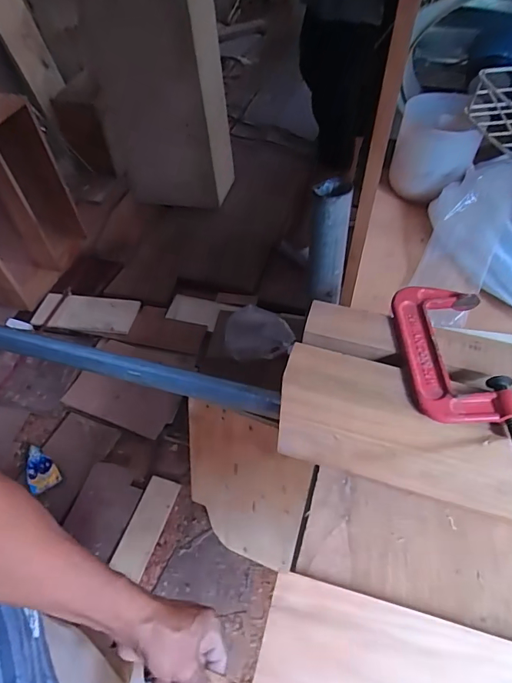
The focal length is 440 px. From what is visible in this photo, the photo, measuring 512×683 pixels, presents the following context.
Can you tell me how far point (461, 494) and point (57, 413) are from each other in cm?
131.1

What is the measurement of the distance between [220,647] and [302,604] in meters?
0.096

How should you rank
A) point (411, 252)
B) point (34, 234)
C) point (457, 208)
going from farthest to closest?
1. point (34, 234)
2. point (411, 252)
3. point (457, 208)

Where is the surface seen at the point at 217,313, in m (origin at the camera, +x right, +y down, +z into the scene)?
(-0.145, -0.105, 1.628)

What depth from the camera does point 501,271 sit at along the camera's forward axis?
2.267ft

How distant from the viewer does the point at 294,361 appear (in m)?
0.450

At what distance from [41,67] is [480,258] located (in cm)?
223.3

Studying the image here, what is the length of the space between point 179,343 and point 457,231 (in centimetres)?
106.7

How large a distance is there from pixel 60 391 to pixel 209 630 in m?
1.216

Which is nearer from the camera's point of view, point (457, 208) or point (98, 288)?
point (457, 208)

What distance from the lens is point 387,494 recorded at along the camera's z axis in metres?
0.566

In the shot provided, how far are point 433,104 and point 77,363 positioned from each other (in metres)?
0.813

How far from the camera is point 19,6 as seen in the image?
75.89 inches

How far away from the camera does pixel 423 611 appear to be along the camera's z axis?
0.483 meters

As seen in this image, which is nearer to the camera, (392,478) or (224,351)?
(392,478)

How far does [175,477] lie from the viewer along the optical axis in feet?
4.283

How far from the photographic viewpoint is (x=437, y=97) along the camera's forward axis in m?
0.799

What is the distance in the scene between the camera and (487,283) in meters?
0.710

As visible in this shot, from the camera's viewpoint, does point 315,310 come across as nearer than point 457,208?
Yes

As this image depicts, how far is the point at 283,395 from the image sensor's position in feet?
1.550

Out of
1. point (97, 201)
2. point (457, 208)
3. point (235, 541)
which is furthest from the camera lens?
point (97, 201)

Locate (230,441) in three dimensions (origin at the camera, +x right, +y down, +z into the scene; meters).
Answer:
(-0.059, 0.230, 0.998)

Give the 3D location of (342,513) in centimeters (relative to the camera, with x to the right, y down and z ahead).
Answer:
(11.0, 21.8, 55.4)
